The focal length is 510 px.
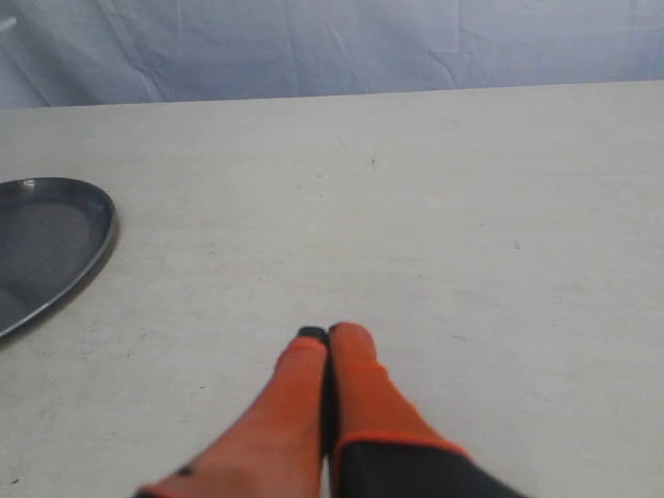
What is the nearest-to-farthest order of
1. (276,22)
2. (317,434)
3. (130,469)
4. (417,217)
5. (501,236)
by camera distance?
1. (317,434)
2. (130,469)
3. (501,236)
4. (417,217)
5. (276,22)

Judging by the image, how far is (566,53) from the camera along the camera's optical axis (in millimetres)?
685

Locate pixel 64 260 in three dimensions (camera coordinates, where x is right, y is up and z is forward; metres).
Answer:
(-0.229, -0.029, 0.444)

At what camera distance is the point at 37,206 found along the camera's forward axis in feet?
1.700

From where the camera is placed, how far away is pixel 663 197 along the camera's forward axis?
409 millimetres

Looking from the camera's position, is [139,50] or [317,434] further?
[139,50]

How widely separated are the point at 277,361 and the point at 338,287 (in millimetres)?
75

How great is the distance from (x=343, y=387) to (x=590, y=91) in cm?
58.9

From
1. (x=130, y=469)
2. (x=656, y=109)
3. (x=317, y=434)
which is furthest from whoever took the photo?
(x=656, y=109)

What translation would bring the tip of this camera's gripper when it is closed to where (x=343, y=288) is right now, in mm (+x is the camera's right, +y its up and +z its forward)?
(10, -14, 255)

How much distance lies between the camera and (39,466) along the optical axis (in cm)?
29.4

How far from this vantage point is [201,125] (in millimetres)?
641

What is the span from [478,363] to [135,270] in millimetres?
280

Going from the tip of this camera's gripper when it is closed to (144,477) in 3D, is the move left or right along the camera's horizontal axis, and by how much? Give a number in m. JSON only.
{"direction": "left", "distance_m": 0.101}

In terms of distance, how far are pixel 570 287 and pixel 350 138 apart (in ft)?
0.957

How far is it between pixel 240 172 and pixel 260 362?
25.3 centimetres

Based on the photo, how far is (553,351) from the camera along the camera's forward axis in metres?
0.310

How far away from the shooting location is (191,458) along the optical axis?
0.286 metres

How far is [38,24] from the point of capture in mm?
828

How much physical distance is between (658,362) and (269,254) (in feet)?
0.897

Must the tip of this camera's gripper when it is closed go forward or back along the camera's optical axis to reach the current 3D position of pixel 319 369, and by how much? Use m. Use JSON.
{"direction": "back", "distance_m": 0.028}

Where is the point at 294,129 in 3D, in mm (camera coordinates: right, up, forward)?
(-43, 115, 599)

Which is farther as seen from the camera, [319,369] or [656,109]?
[656,109]

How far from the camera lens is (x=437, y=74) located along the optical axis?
2.425 feet

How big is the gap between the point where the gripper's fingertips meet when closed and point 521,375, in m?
0.218

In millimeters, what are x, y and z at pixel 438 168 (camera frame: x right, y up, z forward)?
(103, 56, 488)

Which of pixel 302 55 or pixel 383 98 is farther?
pixel 302 55
